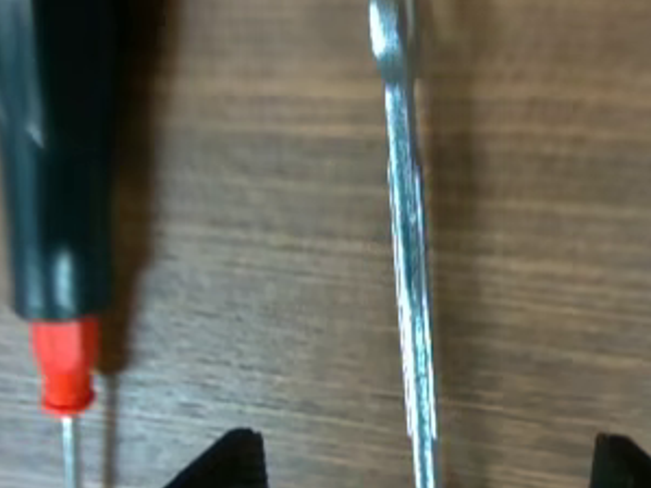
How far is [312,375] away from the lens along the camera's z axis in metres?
0.150

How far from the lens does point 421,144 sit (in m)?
0.129

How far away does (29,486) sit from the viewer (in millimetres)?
178

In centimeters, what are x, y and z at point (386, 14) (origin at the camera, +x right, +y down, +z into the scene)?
(1.1, -4.1, 12.2)

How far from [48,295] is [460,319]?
7.8 centimetres

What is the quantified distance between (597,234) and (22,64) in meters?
0.104

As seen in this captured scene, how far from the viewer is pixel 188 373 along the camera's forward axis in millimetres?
157

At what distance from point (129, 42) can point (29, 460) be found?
0.101 meters

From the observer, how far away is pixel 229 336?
15.2 cm

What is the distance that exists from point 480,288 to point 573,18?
5.3 cm

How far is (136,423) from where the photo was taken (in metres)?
0.165

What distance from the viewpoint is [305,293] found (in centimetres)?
14.4

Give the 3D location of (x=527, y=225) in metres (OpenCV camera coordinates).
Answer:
(0.038, -0.003, 0.128)

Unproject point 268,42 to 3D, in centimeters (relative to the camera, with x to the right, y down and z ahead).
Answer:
(-1.0, -3.7, 13.1)

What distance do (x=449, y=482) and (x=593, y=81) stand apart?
8.7 cm

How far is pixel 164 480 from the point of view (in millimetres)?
167

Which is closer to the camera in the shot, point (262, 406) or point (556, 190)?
point (556, 190)

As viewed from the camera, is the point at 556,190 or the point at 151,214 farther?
the point at 151,214

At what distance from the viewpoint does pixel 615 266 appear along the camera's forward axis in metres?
0.126

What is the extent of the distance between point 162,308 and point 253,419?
0.100ft
